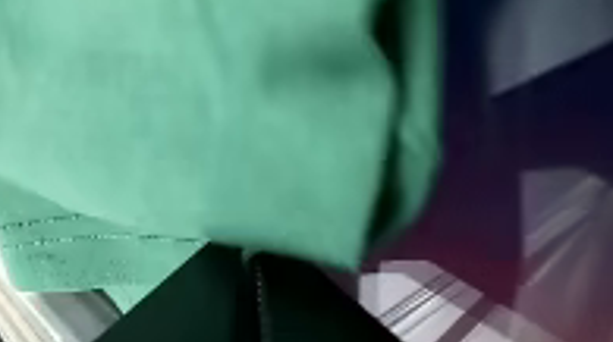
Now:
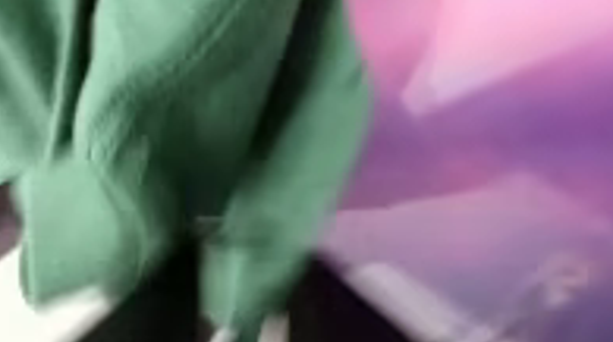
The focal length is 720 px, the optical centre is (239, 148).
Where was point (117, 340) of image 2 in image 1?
on the gripper
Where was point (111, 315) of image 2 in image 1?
on the gripper
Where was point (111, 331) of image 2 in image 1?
on the gripper
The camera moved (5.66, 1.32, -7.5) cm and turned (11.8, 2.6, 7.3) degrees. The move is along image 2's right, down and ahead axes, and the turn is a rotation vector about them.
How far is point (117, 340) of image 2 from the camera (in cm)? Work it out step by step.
In image 1: it moves with the camera, so can't triangulate
Depth by eye ≈ 12.9 cm
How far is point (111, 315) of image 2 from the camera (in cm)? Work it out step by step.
In image 1: it moves with the camera, so can't triangulate
Depth by eye ≈ 13.6 cm
